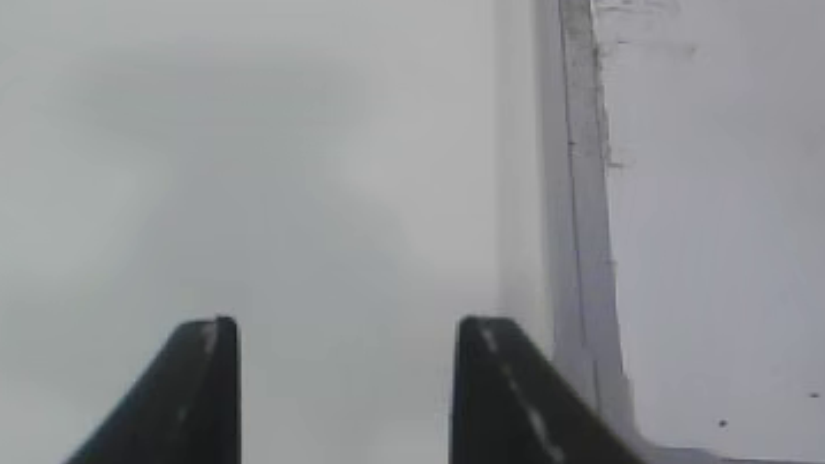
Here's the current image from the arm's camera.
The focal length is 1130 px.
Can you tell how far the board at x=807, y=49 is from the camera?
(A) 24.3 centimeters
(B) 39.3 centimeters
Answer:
B
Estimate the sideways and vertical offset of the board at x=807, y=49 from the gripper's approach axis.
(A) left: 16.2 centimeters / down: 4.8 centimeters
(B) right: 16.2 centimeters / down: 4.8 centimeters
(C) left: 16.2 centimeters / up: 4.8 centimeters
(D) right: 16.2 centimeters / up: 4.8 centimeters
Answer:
B
